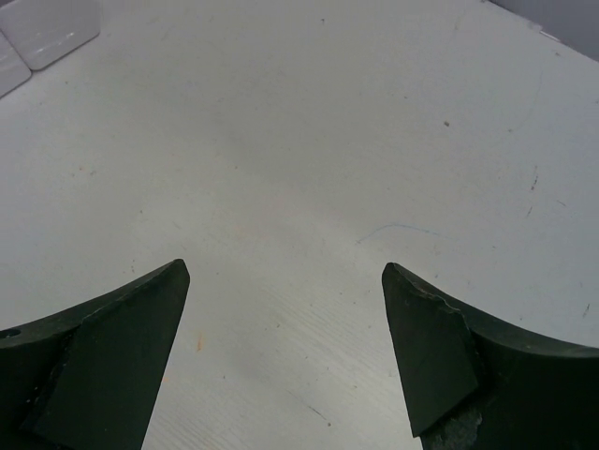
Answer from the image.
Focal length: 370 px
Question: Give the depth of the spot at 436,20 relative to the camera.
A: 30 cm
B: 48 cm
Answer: B

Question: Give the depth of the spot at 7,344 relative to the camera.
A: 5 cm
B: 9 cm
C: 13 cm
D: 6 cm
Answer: D

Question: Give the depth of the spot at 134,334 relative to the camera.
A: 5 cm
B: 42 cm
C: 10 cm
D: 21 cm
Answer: C

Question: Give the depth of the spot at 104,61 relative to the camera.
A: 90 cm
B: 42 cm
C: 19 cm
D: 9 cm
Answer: B

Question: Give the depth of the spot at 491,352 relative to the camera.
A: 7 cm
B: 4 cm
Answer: A

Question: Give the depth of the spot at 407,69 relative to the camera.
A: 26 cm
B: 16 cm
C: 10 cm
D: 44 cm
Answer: D

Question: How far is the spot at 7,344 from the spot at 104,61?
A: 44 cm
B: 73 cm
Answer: A

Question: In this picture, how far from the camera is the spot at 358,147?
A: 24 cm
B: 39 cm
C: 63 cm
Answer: B

